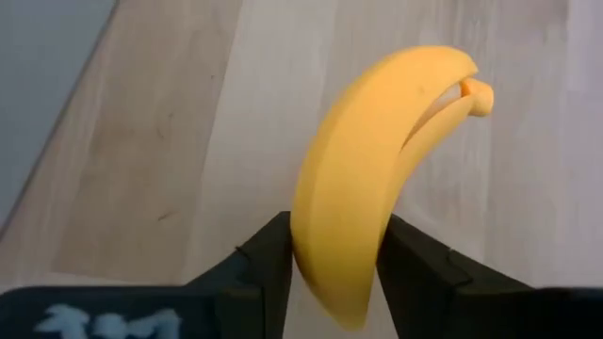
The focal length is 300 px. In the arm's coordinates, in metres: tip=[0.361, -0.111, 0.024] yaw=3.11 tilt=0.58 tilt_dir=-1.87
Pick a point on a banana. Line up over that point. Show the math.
Banana: pixel (382, 128)
Going straight down, the gripper lands at: (332, 222)
Gap right in the picture ≈ 0.004 m
Gap up in the picture ≈ 0.023 m
Picture right, in the arm's axes = (cos(yaw), sin(yaw)) = (cos(3.11), sin(3.11)) = (-1.000, 0.032)
Picture up, in the arm's axes = (-sin(yaw), cos(yaw)) = (-0.032, -1.000)
Move = gap right · picture right + gap up · picture up = 0.004 · (-1.000, 0.032) + 0.023 · (-0.032, -1.000) = (-0.005, -0.023) m
Goal = tip + move = (0.361, -0.111) + (-0.005, -0.023) = (0.356, -0.134) m
Length of the move = √((-0.005)² + (-0.023)²) = 0.024 m
Already lined up (within 0.02 m)? 0.024 ≥ 0.02, so no
